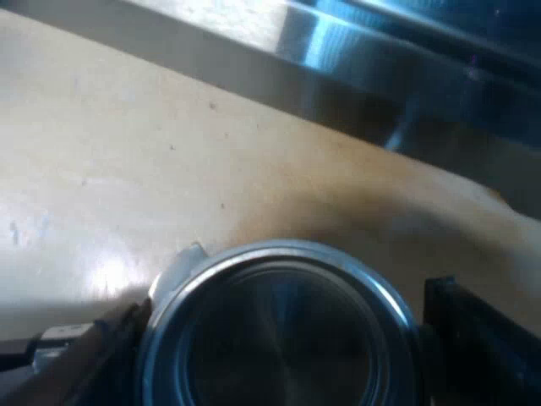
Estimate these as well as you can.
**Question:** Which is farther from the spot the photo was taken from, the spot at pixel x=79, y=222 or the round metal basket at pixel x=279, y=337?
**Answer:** spot at pixel x=79, y=222

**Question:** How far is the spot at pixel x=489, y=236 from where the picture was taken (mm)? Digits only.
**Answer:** 159

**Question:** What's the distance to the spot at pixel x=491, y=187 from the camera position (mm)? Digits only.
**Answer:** 156

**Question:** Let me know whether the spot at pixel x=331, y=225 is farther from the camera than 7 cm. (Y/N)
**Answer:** Y

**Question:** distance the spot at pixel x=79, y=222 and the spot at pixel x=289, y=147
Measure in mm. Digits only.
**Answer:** 71

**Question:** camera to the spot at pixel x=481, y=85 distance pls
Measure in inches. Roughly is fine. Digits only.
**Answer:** 4

